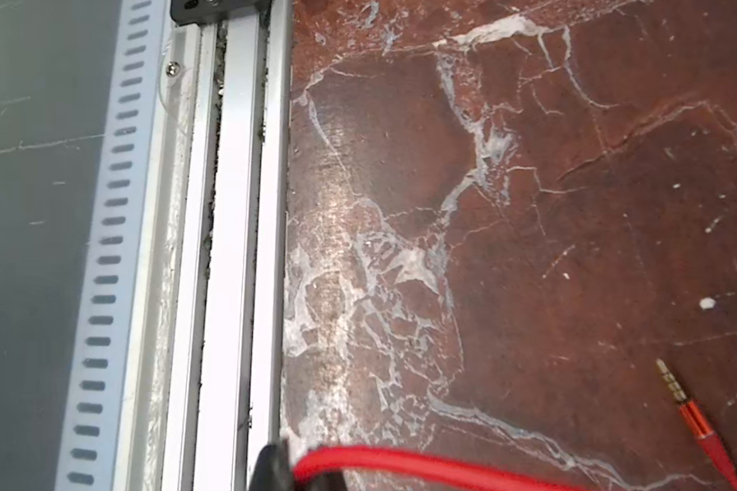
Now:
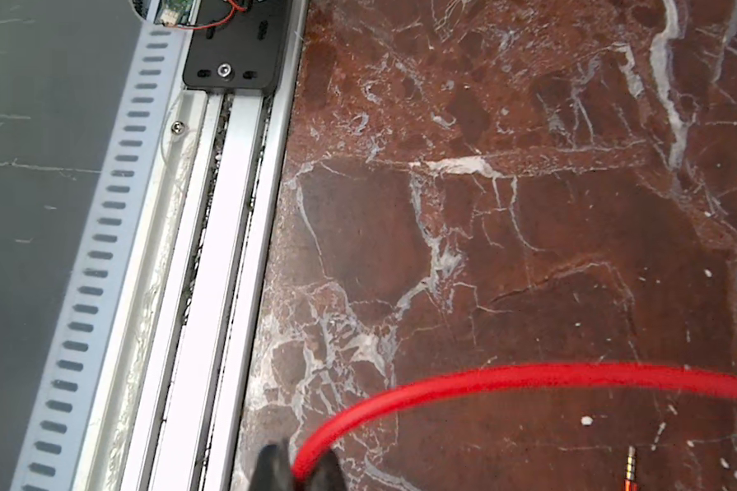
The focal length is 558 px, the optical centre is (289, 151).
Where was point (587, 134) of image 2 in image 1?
out of view
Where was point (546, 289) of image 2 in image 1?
[627, 152]
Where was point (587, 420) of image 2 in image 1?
[708, 303]
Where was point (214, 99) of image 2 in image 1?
[208, 30]
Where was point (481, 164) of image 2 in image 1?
[521, 22]
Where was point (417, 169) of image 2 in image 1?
[443, 48]
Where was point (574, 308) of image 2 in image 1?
[668, 166]
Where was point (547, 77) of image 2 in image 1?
out of view
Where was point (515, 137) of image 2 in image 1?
out of view
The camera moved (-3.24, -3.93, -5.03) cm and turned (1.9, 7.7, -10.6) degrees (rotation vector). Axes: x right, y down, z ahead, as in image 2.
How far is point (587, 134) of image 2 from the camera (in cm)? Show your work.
Same point in image 1: out of view, so can't triangulate
Depth ≈ 33.4 cm
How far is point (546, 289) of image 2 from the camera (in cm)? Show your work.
Same point in image 1: (627, 152)
Lens distortion: small, but non-square pixels can throw off triangulation
Depth ≈ 30.8 cm
